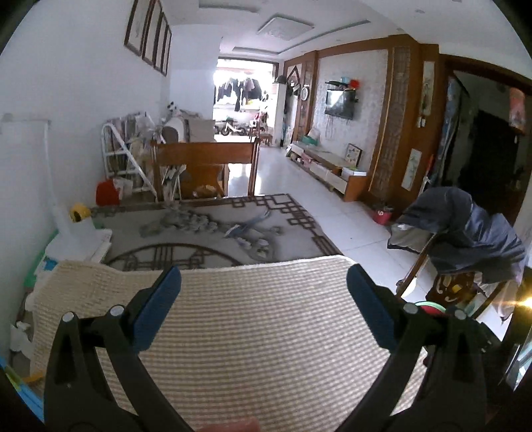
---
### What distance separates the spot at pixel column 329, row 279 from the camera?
Roughly 430 mm

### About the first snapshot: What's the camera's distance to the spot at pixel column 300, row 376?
Roughly 235 mm

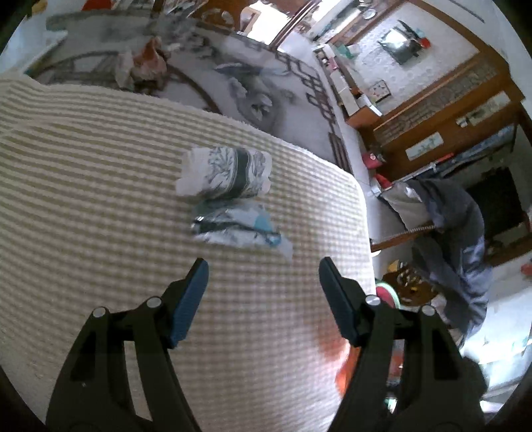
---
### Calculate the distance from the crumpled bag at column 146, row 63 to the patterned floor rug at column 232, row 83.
Roughly 146 mm

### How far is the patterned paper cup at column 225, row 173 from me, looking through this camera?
Roughly 150 mm

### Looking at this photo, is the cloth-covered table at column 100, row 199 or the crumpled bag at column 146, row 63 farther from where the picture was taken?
The crumpled bag

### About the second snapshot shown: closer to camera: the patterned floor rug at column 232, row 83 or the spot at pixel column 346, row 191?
The patterned floor rug at column 232, row 83

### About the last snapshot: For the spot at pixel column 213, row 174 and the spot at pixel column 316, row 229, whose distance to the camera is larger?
The spot at pixel column 316, row 229

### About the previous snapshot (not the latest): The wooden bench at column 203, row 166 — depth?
Roughly 726 mm

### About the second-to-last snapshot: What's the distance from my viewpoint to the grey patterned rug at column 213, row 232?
Roughly 547 mm

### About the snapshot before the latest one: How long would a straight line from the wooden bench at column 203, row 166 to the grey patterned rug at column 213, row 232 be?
Roughly 299 mm

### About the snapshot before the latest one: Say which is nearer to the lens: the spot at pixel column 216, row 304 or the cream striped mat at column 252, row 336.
The cream striped mat at column 252, row 336

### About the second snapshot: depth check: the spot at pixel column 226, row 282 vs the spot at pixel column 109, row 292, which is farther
The spot at pixel column 226, row 282

